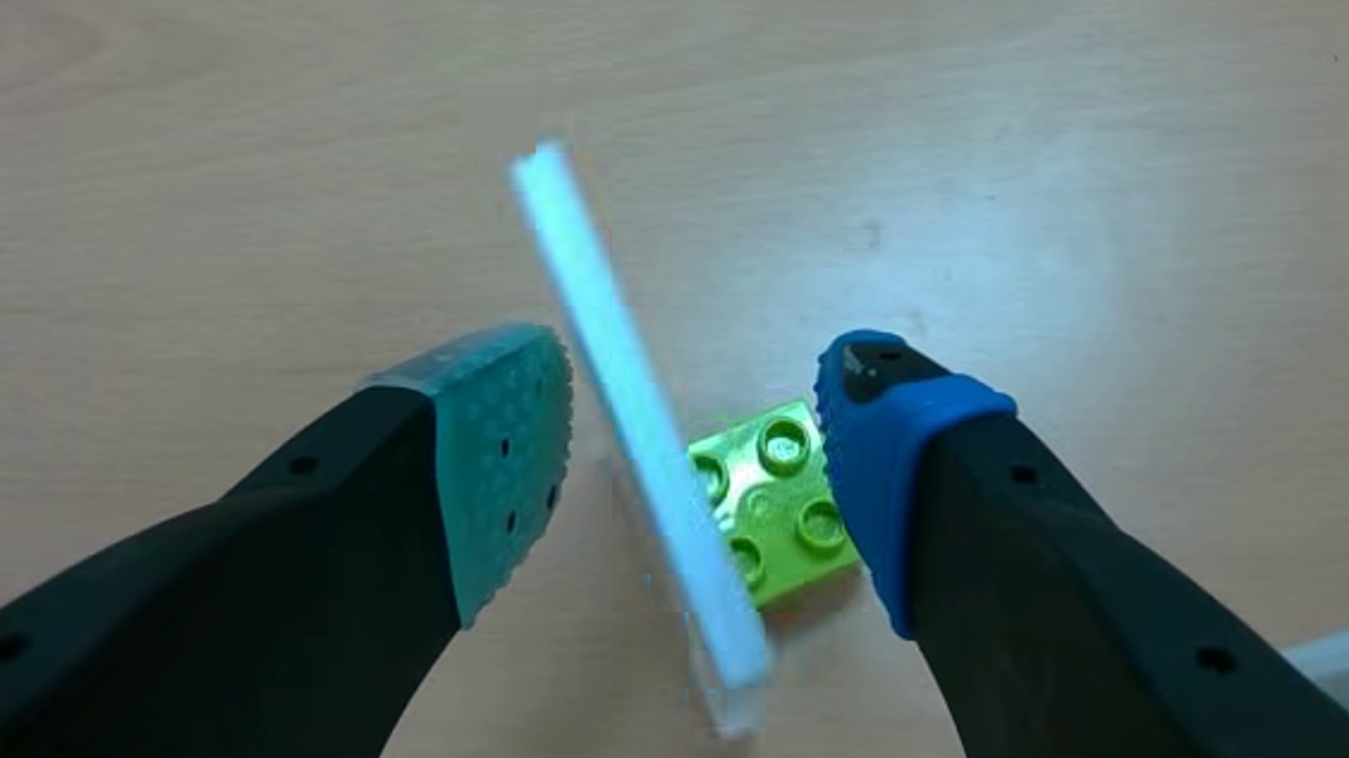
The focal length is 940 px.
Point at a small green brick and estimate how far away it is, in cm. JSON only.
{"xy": [761, 474], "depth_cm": 17.1}
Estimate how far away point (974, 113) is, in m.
0.230
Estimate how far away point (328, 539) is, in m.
0.080
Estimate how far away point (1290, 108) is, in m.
0.232
